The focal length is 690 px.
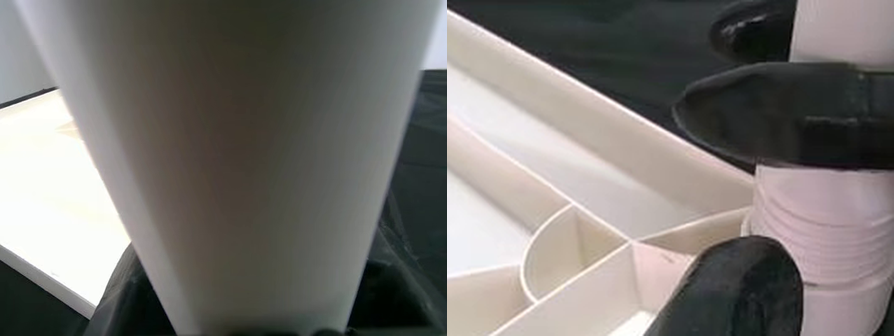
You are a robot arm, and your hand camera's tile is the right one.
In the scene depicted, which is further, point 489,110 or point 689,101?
point 489,110

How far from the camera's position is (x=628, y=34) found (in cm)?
41.1

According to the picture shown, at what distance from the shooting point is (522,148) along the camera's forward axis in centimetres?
31.5

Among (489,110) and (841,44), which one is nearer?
(841,44)

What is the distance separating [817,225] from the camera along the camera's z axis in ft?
0.633

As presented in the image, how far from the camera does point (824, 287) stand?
20.6 centimetres

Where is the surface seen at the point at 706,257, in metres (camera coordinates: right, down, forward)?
(0.005, 0.012, 0.091)

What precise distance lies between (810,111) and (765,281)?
0.269 ft

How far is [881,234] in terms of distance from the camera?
0.196 meters

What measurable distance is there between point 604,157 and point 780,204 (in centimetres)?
12.2

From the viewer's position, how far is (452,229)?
0.898 ft

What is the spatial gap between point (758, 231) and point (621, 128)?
0.096m

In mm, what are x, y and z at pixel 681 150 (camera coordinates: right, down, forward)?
(5, -6, 263)

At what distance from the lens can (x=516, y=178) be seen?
27.1 cm

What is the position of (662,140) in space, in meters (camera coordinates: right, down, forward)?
(-0.002, -0.010, 0.269)

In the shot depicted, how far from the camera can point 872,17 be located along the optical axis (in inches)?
6.33

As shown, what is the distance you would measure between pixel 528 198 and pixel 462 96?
0.108 m

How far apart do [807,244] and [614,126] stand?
118 mm

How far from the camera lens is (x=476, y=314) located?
225 mm

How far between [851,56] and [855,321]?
9.3 centimetres
